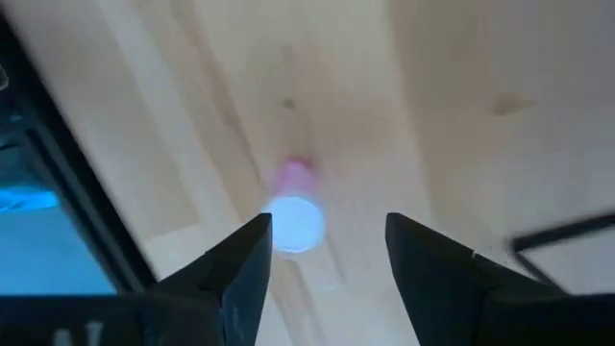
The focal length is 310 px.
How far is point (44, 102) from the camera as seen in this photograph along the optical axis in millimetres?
175

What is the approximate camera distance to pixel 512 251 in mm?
206

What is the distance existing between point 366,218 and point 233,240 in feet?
0.430

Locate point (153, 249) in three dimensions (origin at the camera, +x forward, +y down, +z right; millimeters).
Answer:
(206, 51, -102)

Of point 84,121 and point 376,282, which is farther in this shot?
point 376,282

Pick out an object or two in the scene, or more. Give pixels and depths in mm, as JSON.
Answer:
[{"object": "pink bottle", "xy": [295, 216], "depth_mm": 132}]

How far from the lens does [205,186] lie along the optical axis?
191mm

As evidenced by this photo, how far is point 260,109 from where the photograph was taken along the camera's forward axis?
0.176m

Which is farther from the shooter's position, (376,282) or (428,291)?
(376,282)

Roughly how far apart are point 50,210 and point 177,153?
9.3 centimetres

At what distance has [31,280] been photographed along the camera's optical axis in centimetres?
21.6

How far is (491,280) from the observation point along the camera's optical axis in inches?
2.40

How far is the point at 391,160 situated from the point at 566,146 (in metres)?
0.104

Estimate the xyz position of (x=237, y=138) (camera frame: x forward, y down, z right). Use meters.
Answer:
(0.181, -0.020, -0.040)

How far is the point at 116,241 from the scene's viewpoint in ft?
0.660

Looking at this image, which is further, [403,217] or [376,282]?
[376,282]

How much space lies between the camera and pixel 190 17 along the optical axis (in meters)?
0.160

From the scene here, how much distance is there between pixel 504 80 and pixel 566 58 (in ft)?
0.109
